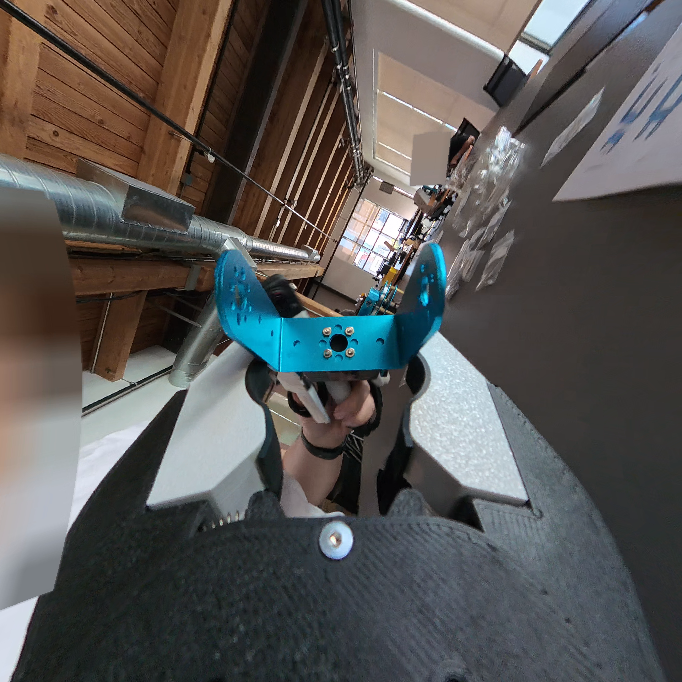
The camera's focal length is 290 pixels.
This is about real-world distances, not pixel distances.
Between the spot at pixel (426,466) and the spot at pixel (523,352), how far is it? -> 6.8 inches
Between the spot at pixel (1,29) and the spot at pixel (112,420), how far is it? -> 102.1 inches
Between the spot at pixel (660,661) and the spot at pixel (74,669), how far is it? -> 5.4 inches
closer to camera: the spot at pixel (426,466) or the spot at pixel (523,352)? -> the spot at pixel (426,466)
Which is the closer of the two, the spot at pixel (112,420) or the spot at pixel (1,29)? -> the spot at pixel (1,29)
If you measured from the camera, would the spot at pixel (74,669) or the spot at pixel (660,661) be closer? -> the spot at pixel (74,669)
